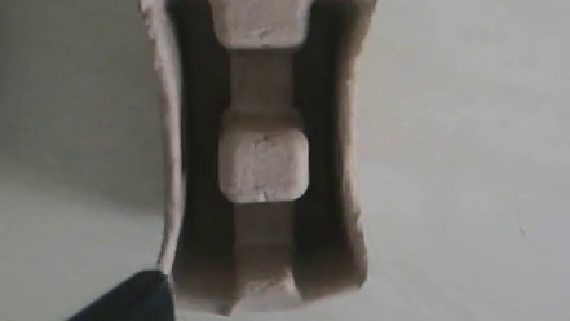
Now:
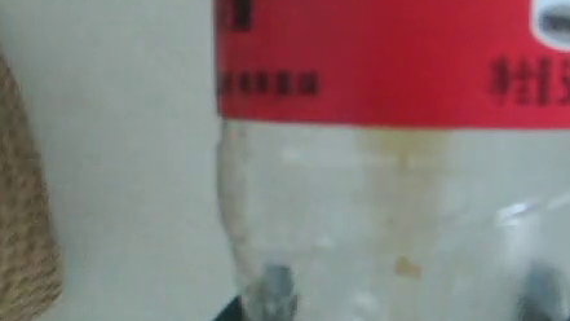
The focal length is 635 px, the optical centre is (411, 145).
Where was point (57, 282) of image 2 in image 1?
out of view
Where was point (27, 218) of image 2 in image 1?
out of view
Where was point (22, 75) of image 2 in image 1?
out of view
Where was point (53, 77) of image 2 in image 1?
out of view
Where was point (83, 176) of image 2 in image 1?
out of view
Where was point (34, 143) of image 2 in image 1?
out of view
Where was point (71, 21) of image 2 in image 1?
out of view
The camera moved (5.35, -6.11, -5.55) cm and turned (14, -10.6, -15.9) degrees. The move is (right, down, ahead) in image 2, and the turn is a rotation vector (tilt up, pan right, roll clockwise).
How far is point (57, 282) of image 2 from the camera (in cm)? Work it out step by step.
In image 1: out of view, so can't triangulate
Depth ≈ 27.9 cm
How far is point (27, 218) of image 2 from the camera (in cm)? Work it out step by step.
In image 1: out of view, so can't triangulate
Depth ≈ 25.4 cm
